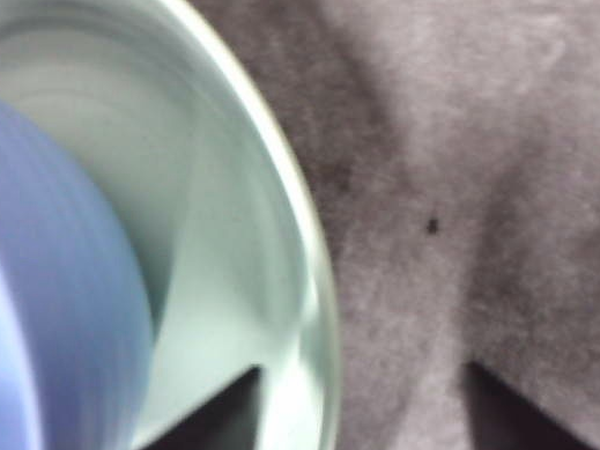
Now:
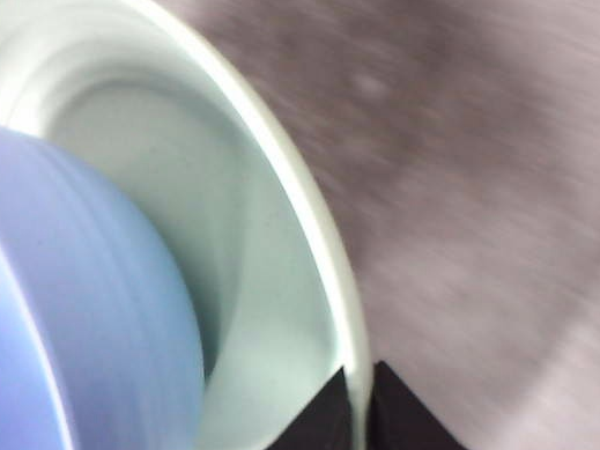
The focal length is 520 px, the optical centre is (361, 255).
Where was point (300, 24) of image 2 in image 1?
out of view
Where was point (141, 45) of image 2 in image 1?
out of view
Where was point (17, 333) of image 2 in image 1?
out of view
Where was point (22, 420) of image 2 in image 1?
out of view
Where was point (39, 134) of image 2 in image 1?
out of view
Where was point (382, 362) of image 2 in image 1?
on the gripper
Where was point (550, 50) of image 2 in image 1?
out of view
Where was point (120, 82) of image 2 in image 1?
out of view
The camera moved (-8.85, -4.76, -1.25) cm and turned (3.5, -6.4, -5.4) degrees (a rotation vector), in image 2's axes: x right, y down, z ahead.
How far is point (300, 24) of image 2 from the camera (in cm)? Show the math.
Match in image 1: out of view, so can't triangulate
Depth ≈ 19.0 cm
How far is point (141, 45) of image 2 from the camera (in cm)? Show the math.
Match in image 1: out of view, so can't triangulate
Depth ≈ 12.0 cm
